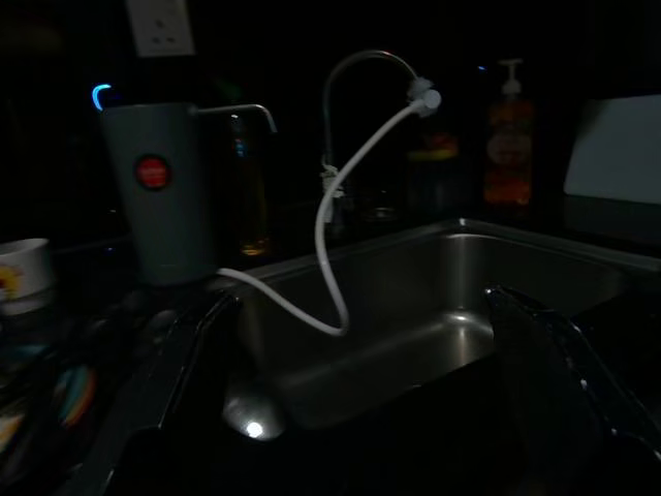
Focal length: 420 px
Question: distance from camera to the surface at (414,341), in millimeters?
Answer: 759 millimeters

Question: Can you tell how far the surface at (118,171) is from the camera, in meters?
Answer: 0.514 meters

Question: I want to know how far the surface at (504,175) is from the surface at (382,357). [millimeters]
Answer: 407 millimeters

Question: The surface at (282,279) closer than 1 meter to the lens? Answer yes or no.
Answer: Yes

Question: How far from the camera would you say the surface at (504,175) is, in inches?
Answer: 31.3 inches

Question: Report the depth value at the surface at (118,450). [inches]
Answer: 2.4 inches

